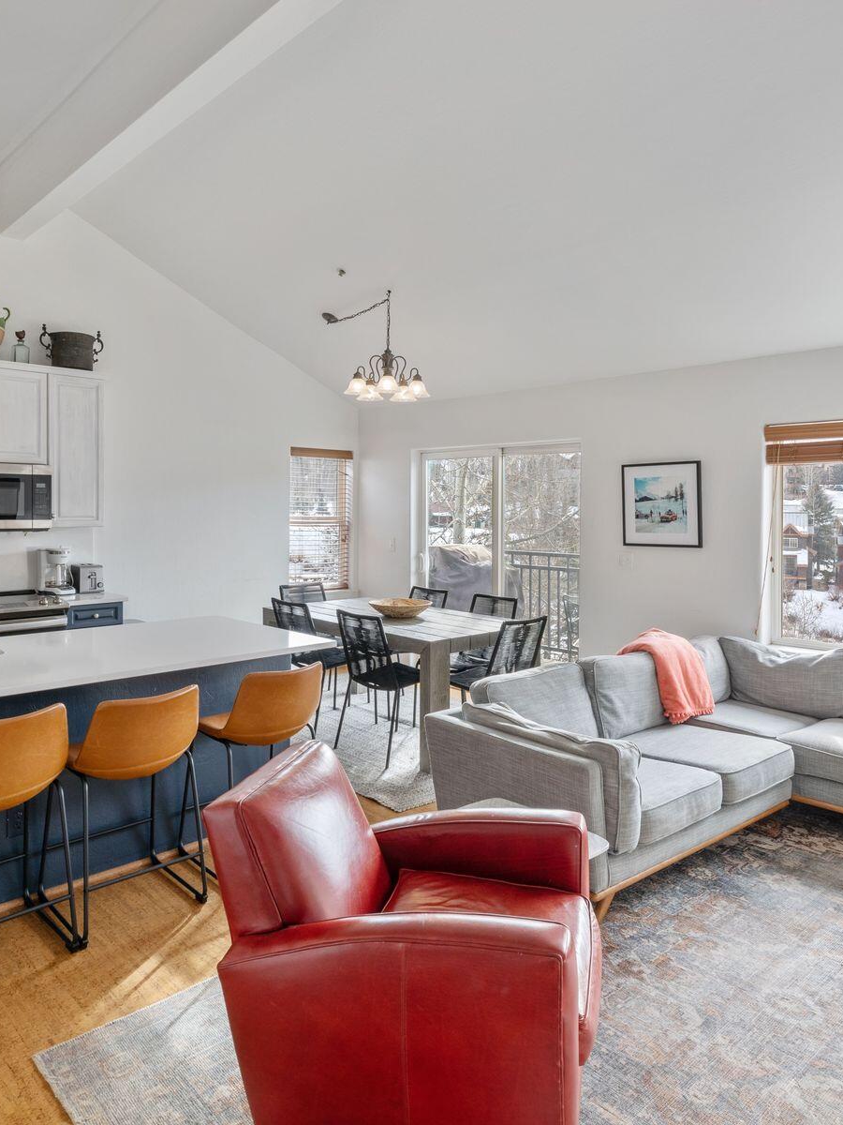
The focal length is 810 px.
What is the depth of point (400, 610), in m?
4.86
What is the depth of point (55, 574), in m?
5.31
